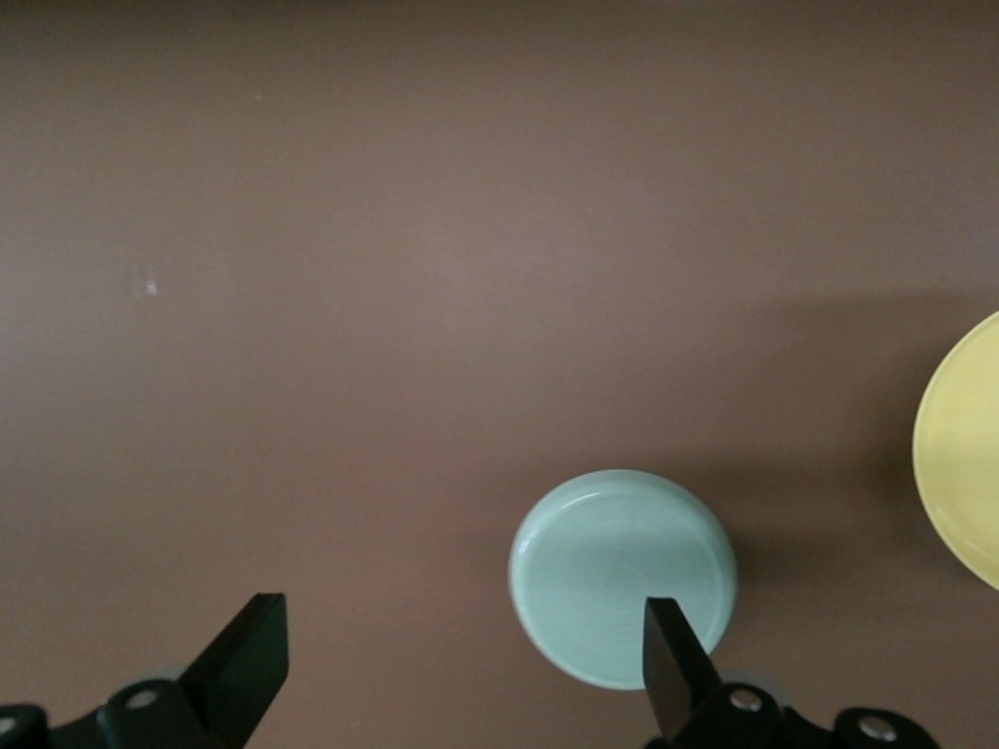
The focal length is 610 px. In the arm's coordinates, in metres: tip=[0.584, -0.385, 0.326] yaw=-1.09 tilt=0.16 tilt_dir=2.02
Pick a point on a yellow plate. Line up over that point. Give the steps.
Yellow plate: pixel (956, 440)
Where the gripper would land: (557, 422)
Gap right in the image ~ 0.283 m
Gap up in the image ~ -0.009 m
Image right, in the arm's axes = (cos(yaw), sin(yaw)) = (cos(-1.09), sin(-1.09)) = (0.462, -0.887)
Image up, in the arm's axes = (-sin(yaw), cos(yaw)) = (0.887, 0.462)
Move = gap right * image right + gap up * image up = 0.283 * (0.462, -0.887) + (-0.009) * (0.887, 0.462) = (0.123, -0.255) m
Target = tip + move = (0.584, -0.385) + (0.123, -0.255) = (0.707, -0.640) m
Distance to move = sqrt(0.123**2 + (-0.255)**2) = 0.283 m
Lined up before moving (within 0.02 m)? 0.283 >= 0.02, so no
